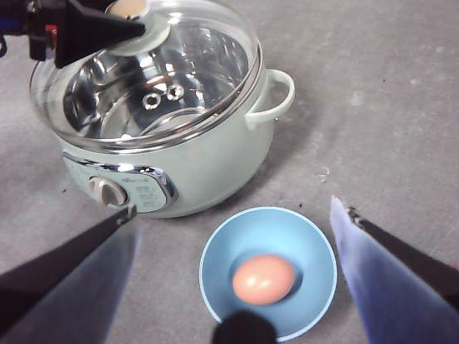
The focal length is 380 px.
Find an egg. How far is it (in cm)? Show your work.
Pixel: (263, 279)
Edges: (232, 279), (295, 279)
Apparent size = 295 − 232 = 63 px
Actual size ≈ 5.8 cm
Distance = focal length × actual size / apparent size = 380 × 5.8 / 63 = 35.0 cm
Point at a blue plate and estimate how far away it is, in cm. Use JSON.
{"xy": [312, 264], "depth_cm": 36.2}
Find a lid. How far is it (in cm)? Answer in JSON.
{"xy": [189, 51], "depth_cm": 46.8}
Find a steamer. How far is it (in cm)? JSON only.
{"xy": [215, 159], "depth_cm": 36.4}
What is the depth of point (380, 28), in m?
0.619
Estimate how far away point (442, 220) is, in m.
0.395
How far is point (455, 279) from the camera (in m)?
0.084
